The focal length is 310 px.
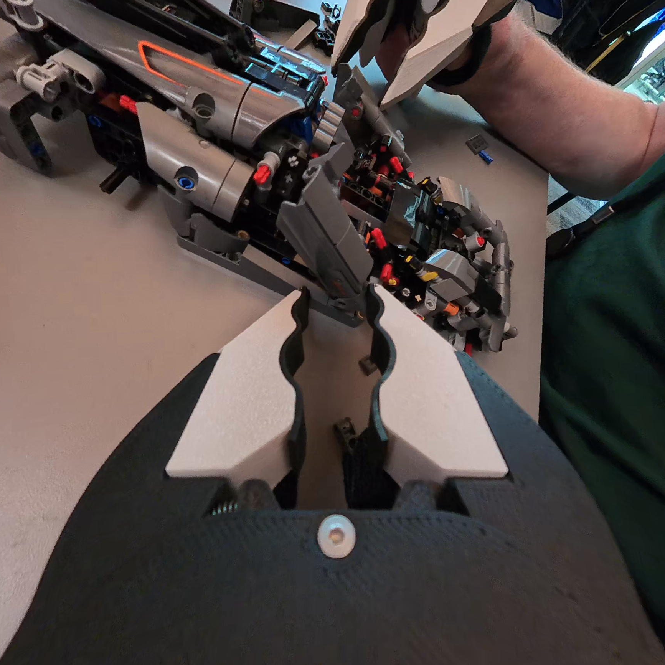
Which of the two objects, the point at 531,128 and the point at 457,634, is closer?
the point at 457,634

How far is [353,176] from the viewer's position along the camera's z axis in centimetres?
17.1

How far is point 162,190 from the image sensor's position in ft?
0.414

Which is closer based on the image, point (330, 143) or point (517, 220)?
point (330, 143)

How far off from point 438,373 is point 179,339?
11.1 centimetres

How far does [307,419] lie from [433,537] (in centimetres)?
10.5

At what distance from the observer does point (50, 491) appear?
108 millimetres

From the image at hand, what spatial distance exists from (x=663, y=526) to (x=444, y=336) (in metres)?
0.167

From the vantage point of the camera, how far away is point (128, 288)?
0.137 m

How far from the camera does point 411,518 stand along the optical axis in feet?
0.171

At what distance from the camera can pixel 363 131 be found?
174 millimetres

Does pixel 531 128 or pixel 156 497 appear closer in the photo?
pixel 156 497

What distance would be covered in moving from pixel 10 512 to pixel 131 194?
13.3 centimetres

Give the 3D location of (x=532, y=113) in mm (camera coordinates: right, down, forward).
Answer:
(207, -226, 305)

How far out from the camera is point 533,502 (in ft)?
0.189

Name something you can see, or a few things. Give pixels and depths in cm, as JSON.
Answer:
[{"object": "raised grey door panel", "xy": [325, 232], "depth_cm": 10.9}]

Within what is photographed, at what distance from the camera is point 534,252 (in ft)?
0.939

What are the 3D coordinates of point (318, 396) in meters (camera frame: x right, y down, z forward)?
(-0.007, 0.031, 0.156)
